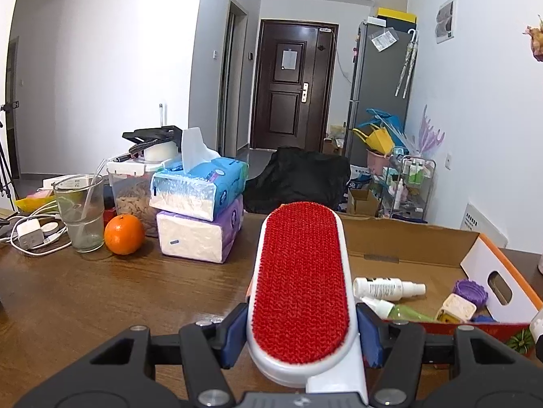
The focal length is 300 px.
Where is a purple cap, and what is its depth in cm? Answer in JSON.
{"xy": [471, 290], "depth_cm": 37.7}
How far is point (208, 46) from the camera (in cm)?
242.6
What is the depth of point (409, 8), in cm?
256.2
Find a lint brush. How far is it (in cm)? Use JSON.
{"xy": [301, 277], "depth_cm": 14.7}
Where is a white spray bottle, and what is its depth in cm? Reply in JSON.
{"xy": [388, 288], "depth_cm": 36.0}
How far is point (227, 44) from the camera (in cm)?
305.9
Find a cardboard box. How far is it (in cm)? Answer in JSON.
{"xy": [410, 249], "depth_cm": 46.3}
